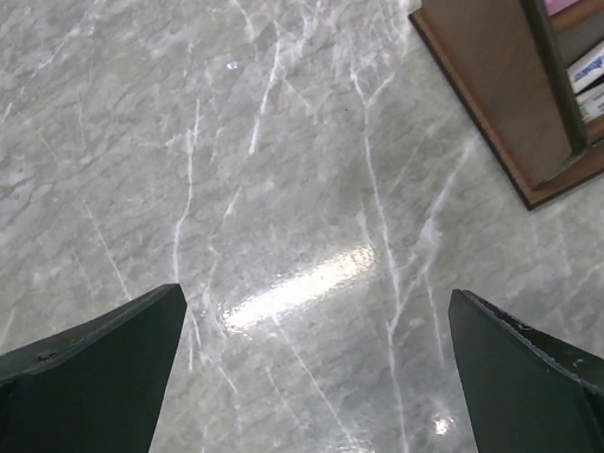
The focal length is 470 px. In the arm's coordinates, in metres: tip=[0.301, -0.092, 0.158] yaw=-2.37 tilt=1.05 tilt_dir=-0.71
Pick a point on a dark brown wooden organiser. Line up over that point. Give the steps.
Dark brown wooden organiser: at (482, 20)
Spot straight below the gripper: (361, 307)
Error right in the picture ≈ 0.065 m
Error up in the picture ≈ 0.131 m
Picture right, in the arm's axes = (cos(yaw), sin(yaw)) = (cos(-2.37), sin(-2.37)) = (-0.717, -0.697)
Picture up, in the arm's axes = (-sin(yaw), cos(yaw)) = (0.697, -0.717)
Move = error right * picture right + error up * picture up = 0.065 * (-0.717, -0.697) + 0.131 * (0.697, -0.717) = (0.045, -0.139) m
Target = tip + move = (0.301, -0.092) + (0.045, -0.139) = (0.346, -0.231) m
Distance to move = sqrt(0.045^2 + (-0.139)^2) = 0.146 m
Lined up before moving (within 0.02 m)? 0.146 >= 0.02, so no
